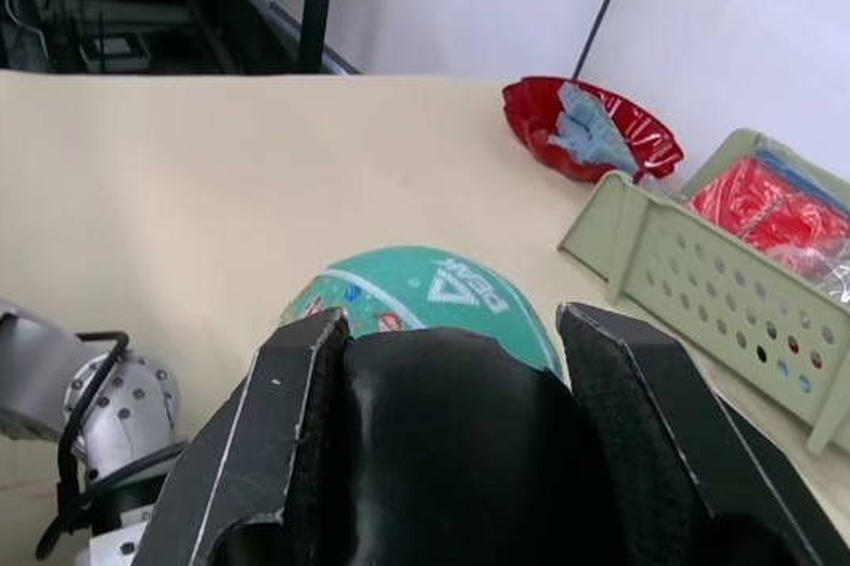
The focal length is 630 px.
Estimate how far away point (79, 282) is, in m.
0.490
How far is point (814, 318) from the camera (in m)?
0.461
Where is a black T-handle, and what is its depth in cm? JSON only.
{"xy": [457, 507], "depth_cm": 6.9}
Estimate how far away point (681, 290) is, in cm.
53.3
